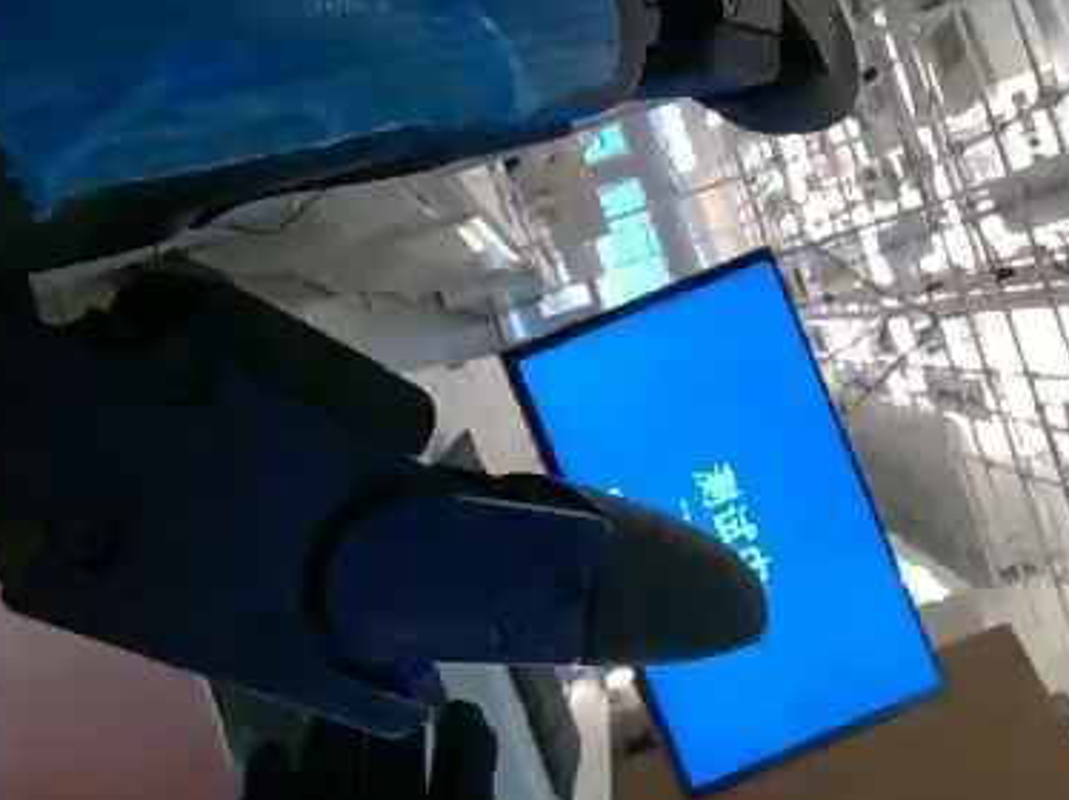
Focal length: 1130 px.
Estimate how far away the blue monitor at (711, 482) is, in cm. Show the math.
Real size ≈ 55.4 cm
Endpoints: (635, 303), (820, 740)
Size in the image = √((820 − 635)² + (740 − 303)²) = 475 px
Depth = focal length × real size ÷ size in the image = 1130 × 55.4 ÷ 475 = 131.8 cm
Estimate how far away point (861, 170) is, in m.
5.828
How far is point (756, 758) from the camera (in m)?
1.296
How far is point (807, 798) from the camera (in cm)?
341.8
